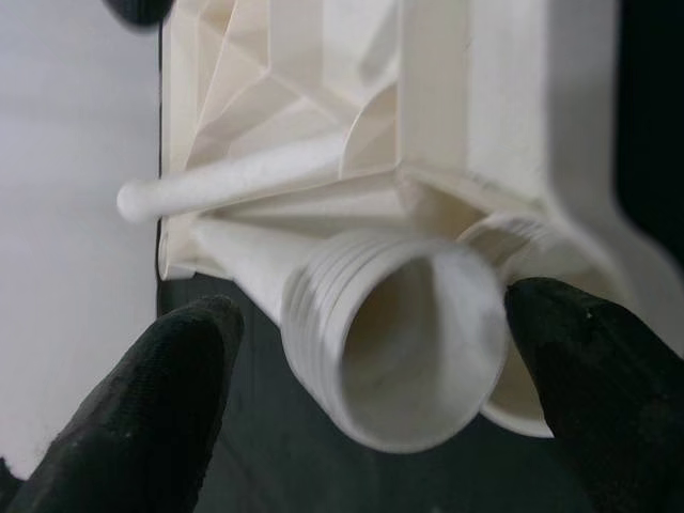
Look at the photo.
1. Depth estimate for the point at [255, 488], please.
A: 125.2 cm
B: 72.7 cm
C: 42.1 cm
C
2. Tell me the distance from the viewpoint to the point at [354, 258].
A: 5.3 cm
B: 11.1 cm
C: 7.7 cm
B
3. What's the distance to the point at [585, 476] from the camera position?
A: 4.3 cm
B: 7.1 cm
B
